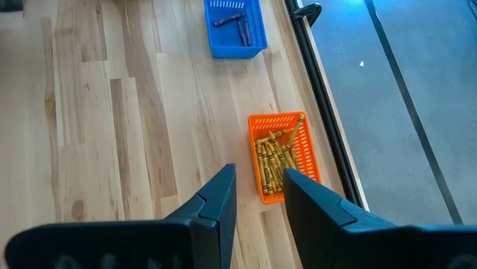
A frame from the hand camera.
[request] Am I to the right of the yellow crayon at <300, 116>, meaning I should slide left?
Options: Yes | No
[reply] No
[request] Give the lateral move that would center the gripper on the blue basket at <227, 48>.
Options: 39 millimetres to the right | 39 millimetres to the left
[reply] 39 millimetres to the left
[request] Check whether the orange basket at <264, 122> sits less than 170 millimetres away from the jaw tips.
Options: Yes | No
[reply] No
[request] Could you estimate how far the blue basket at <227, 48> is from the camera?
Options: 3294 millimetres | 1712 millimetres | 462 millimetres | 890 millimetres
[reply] 462 millimetres
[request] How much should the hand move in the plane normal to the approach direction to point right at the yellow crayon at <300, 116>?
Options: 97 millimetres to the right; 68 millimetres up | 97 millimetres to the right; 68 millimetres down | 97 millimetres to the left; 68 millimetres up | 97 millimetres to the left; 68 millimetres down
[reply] 97 millimetres to the right; 68 millimetres down
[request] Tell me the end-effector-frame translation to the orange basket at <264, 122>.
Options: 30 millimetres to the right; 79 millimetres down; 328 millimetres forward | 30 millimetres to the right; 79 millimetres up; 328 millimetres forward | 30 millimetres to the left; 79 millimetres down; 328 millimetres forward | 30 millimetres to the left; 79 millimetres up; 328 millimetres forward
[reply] 30 millimetres to the right; 79 millimetres down; 328 millimetres forward
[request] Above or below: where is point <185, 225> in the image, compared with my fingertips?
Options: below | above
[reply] below
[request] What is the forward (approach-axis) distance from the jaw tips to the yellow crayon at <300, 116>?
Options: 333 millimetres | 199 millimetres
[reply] 333 millimetres
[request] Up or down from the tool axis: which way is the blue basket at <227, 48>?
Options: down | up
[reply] up
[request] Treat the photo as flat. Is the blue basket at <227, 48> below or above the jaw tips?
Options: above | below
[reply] above
